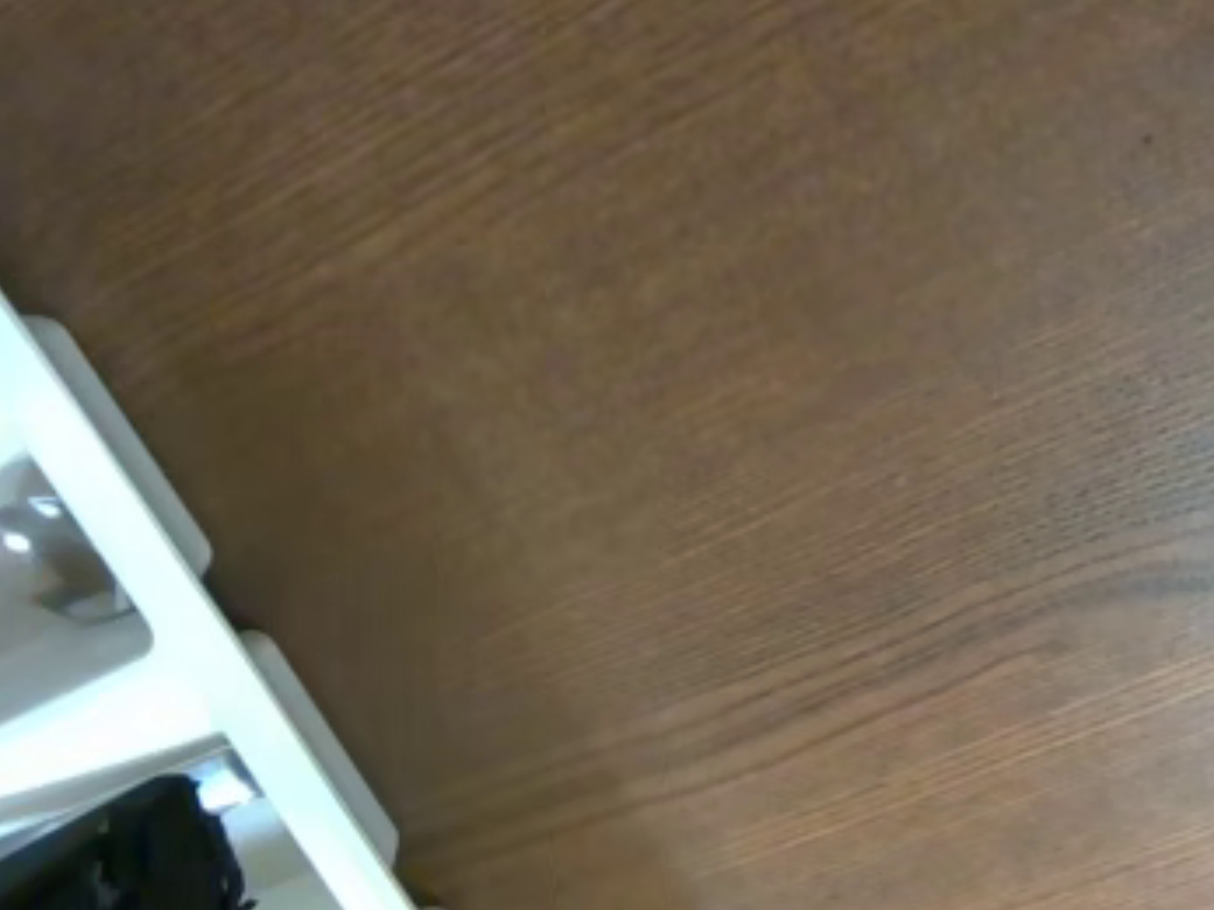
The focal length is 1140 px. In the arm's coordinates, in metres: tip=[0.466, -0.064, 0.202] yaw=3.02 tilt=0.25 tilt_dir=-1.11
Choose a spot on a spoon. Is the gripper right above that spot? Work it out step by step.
Spoon: pixel (19, 554)
Where the gripper would land: (875, 381)
Error right in the image: about -0.259 m
Error up in the image: about -0.063 m
Image right, in the arm's axes = (cos(yaw), sin(yaw)) = (cos(3.02), sin(3.02)) = (-0.993, 0.121)
Image up, in the arm's axes = (-sin(yaw), cos(yaw)) = (-0.121, -0.993)
Move = error right * image right + error up * image up = -0.259 * (-0.993, 0.121) + (-0.063) * (-0.121, -0.993) = (0.265, 0.031) m
New position = tip + move = (0.466, -0.064) + (0.265, 0.031) = (0.731, -0.033) m
Length of the move = sqrt(0.265^2 + 0.031^2) = 0.267 m
Lined up (within 0.02 m)? 0.267 >= 0.02, so no
